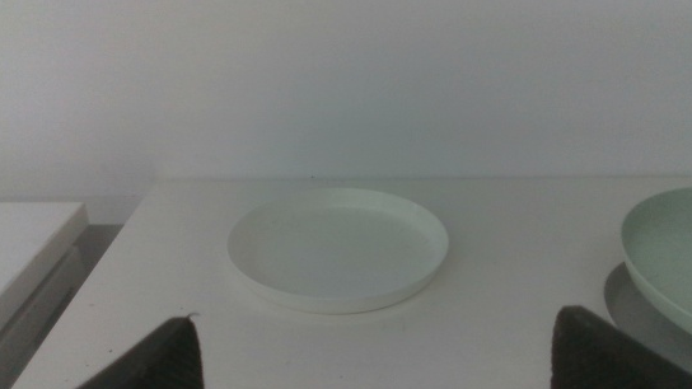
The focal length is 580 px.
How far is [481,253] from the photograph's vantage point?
1.627 feet

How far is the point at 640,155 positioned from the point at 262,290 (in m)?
0.454

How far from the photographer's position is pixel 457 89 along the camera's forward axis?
0.594 metres

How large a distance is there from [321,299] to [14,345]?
0.794ft

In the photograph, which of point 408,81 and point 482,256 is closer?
point 482,256

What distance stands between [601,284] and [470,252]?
0.349ft

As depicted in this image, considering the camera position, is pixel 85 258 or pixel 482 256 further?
pixel 85 258

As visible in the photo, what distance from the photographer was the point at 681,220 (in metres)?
0.525

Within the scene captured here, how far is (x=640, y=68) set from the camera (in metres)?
0.589

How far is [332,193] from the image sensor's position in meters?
0.565

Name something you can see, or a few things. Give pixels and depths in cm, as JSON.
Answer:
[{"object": "white bowl", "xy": [339, 247], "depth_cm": 50.1}]

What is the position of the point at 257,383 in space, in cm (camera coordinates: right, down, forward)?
(-5.5, 11.7, 35.7)

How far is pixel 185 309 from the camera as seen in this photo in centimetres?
42.6

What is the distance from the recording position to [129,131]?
0.613 m

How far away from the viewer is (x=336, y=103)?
59.9cm

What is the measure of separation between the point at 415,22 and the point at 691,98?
30.6cm

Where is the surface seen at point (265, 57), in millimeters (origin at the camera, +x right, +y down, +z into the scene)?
(-80, -136, 577)

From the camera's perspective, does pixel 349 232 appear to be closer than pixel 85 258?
Yes
